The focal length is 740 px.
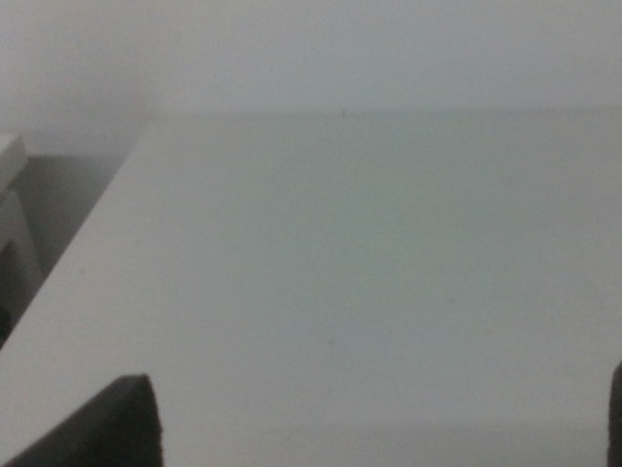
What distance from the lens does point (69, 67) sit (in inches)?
25.10

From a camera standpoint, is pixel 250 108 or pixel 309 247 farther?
pixel 250 108

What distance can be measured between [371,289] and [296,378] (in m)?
0.08

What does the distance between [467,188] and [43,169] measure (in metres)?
0.39

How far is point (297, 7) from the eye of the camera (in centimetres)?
59.4

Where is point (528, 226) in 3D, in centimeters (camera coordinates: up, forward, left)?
(0.5, 46.8, -14.0)

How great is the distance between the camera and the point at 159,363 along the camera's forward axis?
38.0cm

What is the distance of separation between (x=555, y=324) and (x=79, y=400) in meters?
0.24

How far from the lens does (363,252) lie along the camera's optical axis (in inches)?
17.94

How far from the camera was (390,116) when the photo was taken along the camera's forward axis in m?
0.64

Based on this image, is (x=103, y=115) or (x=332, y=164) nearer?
(x=332, y=164)

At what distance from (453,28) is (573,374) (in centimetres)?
33.5

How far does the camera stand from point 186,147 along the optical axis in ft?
2.00

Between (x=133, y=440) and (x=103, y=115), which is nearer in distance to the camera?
(x=133, y=440)

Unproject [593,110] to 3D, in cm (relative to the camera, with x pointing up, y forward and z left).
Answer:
(10.6, 61.9, -24.2)

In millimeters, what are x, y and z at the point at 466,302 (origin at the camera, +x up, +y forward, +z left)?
(-38, 403, -85)

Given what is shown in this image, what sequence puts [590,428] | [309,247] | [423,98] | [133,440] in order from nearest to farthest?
1. [133,440]
2. [590,428]
3. [309,247]
4. [423,98]

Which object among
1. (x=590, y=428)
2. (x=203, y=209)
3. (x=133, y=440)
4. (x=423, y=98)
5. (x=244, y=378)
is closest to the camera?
(x=133, y=440)

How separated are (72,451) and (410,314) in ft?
1.04

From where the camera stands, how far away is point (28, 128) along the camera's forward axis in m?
0.67

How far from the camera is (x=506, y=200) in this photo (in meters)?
0.50

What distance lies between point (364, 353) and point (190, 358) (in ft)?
0.29

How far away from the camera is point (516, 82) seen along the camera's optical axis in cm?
60.7
